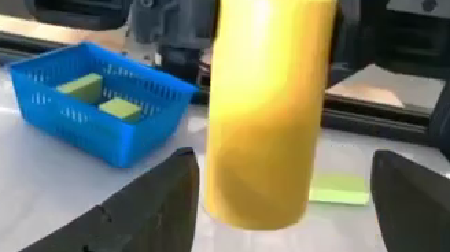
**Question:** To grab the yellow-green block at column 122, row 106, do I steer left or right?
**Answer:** It's left for the yellow-green block at column 122, row 106.

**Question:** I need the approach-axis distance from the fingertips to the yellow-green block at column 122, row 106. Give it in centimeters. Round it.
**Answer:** About 32 cm, forward only.

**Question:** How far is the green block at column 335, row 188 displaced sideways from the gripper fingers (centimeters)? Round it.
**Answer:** For the green block at column 335, row 188: 7 cm right.

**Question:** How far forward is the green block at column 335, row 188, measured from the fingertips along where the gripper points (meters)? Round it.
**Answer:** Still 0.28 m.

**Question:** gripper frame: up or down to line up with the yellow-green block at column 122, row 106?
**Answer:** The gripper should go down.

